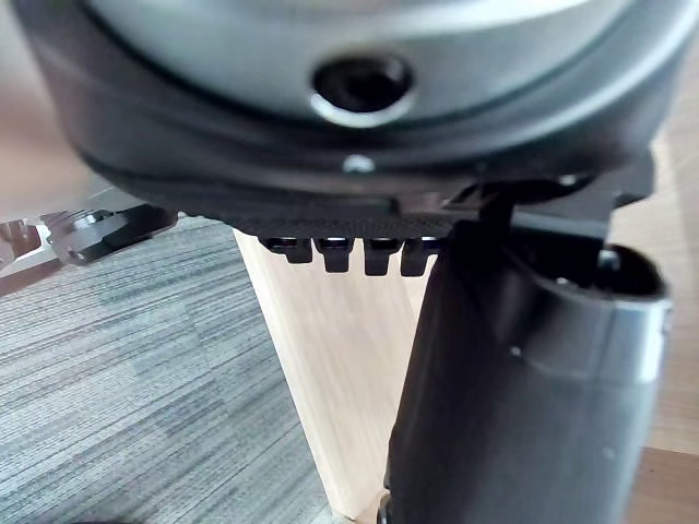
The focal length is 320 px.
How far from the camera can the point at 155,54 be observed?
44mm

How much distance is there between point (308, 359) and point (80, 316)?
0.338m

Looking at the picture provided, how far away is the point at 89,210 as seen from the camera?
16.5cm

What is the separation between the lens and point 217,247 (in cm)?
55.1

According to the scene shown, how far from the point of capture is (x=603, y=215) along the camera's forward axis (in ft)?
0.169

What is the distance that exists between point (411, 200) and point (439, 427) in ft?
0.136

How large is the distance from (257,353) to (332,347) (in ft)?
0.460

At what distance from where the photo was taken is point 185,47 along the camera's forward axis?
43 mm

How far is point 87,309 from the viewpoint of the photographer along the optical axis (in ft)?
1.398

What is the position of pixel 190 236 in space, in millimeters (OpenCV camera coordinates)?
(-276, -72, 522)

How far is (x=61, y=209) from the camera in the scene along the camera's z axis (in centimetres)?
9.5

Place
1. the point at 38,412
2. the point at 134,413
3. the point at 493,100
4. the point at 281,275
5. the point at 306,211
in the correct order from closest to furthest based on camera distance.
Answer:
the point at 493,100, the point at 306,211, the point at 38,412, the point at 134,413, the point at 281,275

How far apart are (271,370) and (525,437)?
612 mm

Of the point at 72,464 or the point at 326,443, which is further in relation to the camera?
the point at 326,443

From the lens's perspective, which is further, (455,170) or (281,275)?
(281,275)

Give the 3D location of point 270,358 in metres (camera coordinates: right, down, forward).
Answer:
(-0.173, 0.145, 0.609)

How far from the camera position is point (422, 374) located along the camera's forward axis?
6.5cm

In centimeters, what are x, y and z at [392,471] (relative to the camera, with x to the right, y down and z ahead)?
(0.7, 4.2, 7.2)

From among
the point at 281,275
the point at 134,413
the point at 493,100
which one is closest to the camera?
the point at 493,100

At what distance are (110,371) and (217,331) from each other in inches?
5.82

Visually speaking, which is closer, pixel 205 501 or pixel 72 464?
pixel 72 464

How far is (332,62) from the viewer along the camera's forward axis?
0.044 meters

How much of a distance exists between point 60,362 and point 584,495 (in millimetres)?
547
